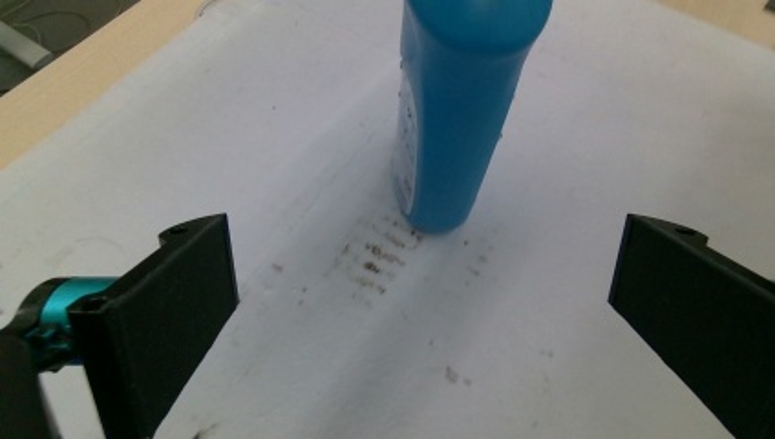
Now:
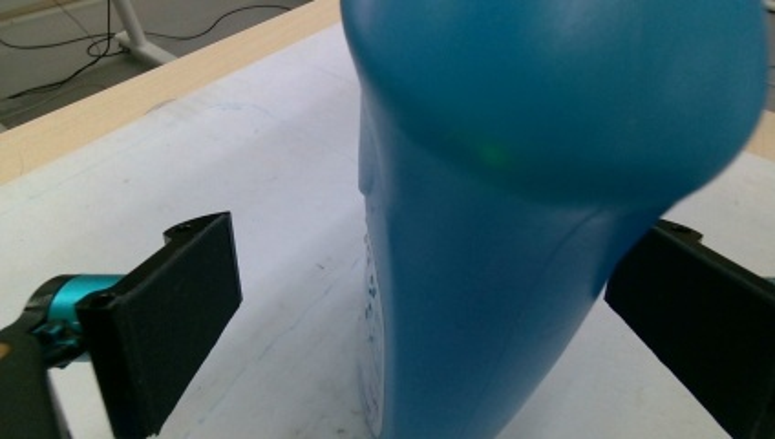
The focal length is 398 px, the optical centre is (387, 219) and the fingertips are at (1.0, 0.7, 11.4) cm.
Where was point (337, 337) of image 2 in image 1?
[378, 168]
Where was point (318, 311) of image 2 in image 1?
[364, 152]
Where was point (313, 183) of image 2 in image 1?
[349, 64]
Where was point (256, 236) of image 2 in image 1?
[313, 106]
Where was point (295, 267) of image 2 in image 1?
[344, 125]
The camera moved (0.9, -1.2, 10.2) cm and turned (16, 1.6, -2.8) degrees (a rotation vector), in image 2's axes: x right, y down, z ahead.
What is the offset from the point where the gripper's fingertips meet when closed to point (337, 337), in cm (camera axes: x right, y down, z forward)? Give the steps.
In image 1: (378, 168)
Lens distortion: small
With the camera's turn undone = (378, 168) rotated by (-16, -1.6, 2.8) degrees = (367, 279)
Disparity in y = 279 − 337 = -58 px
Pixels from centre = 279 − 219 = 60 px
Depth = (focal length × move down − pixels from centre × move ahead) / disparity = (398 × (-1.2) − 60 × 10.2) / (-58) = (-477.6 − 612) / (-58) = -1089.6 / (-58) = 18.8 cm
Right of the camera = (x − centre x) × depth / focal length = (337 − 387) × 18.8 / 398 = -2.4 cm
Down from the camera = (y − centre y) × depth / focal length = (337 − 219) × 18.8 / 398 = 5.6 cm
Offset = (right, down, depth) − fingertips = (-2.4, 5.6, 18.8) − (1.0, 0.7, 11.4) = (-3.4, 4.9, 7.4) cm
Between the fingers? no
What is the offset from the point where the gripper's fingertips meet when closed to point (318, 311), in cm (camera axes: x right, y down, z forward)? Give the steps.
In image 1: (364, 152)
Lens distortion: small
With the camera's turn undone = (364, 152) rotated by (-16, -1.6, 2.8) degrees = (354, 263)
Disparity in y = 263 − 311 = -48 px
Pixels from centre = 263 − 219 = 44 px
Depth = (focal length × move down − pixels from centre × move ahead) / disparity = (398 × (-1.2) − 44 × 10.2) / (-48) = (-477.6 − 448.8) / (-48) = -926.4 / (-48) = 19.3 cm
Right of the camera = (x − centre x) × depth / focal length = (318 − 387) × 19.3 / 398 = -3.3 cm
Down from the camera = (y − centre y) × depth / focal length = (311 − 219) × 19.3 / 398 = 4.5 cm
Offset = (right, down, depth) − fingertips = (-3.3, 4.5, 19.3) − (1.0, 0.7, 11.4) = (-4.3, 3.8, 7.9) cm
Between the fingers? no
